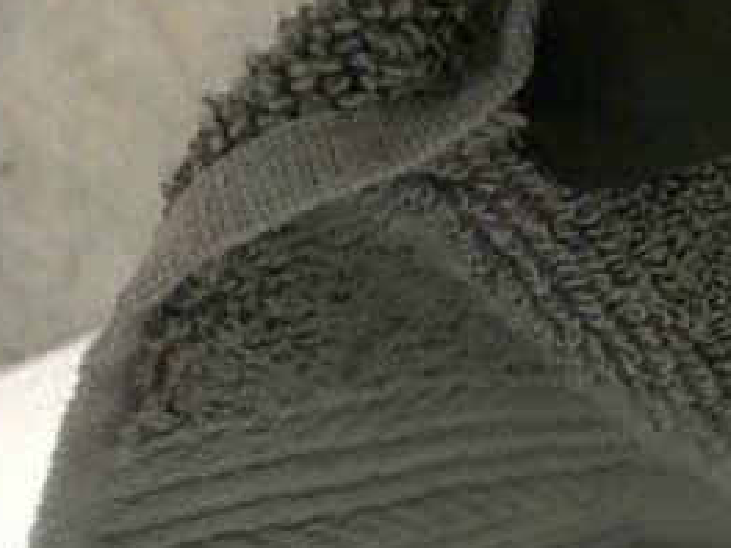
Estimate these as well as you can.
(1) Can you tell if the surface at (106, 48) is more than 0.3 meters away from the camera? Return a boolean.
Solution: True
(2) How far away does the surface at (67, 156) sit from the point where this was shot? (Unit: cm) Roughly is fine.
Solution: 58 centimeters.
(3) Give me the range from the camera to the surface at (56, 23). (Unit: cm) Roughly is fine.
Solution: 56 centimeters.
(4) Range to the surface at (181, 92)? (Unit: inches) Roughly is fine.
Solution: 23 inches.
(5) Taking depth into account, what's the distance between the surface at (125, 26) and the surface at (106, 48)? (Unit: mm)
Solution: 15 millimeters.
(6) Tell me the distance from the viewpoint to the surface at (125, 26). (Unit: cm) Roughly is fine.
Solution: 57 centimeters.
